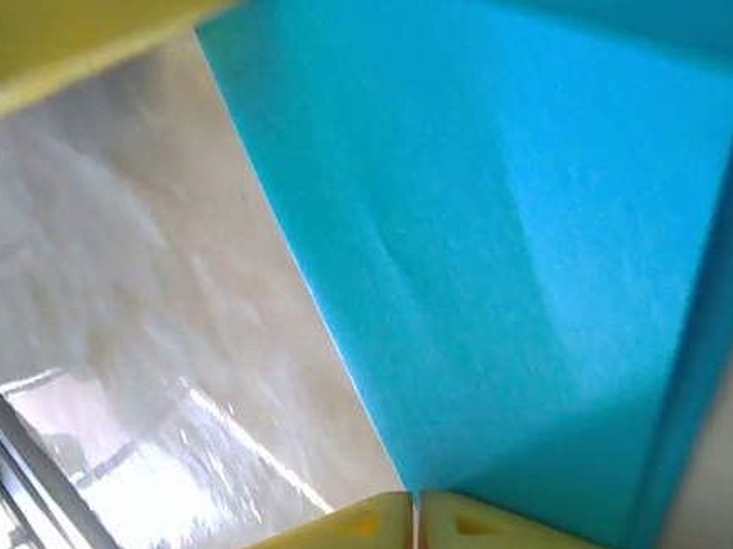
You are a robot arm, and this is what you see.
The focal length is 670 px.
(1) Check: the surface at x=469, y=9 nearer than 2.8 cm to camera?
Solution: No.
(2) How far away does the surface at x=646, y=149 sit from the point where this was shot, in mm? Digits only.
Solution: 57
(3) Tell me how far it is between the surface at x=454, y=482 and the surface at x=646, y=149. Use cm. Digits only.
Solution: 5.2
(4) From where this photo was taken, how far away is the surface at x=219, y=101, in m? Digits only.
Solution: 0.104
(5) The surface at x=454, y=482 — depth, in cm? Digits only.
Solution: 8.8
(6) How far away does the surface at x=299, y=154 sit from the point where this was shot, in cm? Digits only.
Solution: 9.3
